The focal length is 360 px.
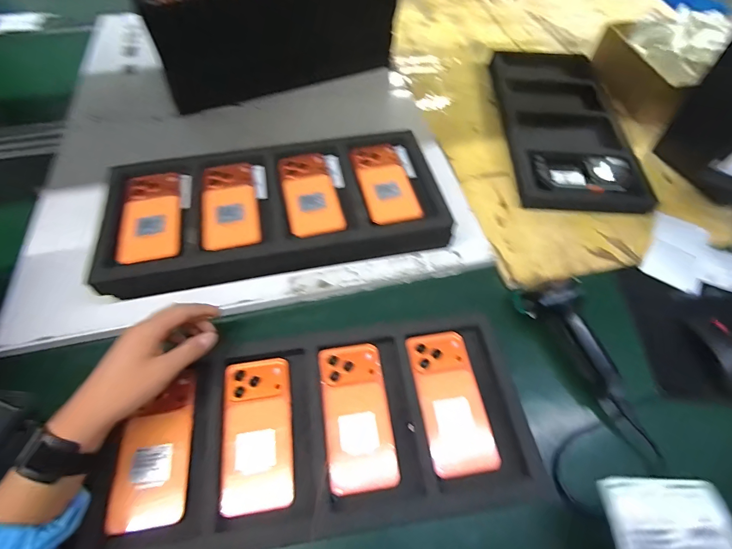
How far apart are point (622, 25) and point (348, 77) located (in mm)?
624

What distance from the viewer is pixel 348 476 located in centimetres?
39.8

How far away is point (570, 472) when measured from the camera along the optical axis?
42.1cm

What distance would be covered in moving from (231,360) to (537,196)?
537mm

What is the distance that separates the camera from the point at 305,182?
558mm

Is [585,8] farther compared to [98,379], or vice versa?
[585,8]

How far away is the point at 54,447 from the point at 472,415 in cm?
41.9

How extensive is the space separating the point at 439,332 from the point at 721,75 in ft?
2.02

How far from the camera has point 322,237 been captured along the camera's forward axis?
507 mm

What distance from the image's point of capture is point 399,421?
42.6cm

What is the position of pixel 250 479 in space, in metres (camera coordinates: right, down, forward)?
(-0.126, 0.224, 0.395)

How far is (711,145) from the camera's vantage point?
60.8 cm

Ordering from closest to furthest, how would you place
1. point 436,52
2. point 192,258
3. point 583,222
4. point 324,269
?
point 192,258 < point 324,269 < point 583,222 < point 436,52

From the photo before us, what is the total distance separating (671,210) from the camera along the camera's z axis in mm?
653

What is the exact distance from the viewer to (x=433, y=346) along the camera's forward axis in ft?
1.56

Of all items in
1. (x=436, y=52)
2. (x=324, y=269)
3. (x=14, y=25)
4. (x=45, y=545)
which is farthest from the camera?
(x=14, y=25)

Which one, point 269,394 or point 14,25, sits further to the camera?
point 14,25

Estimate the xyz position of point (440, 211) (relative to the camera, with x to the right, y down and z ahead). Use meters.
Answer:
(0.110, -0.093, 0.533)

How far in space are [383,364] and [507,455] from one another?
0.17 meters

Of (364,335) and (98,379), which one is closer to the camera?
(98,379)

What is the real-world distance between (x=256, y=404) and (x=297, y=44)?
693 mm

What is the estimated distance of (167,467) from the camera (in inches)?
15.86

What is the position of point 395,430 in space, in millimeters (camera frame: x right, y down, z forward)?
(34, 182, 422)
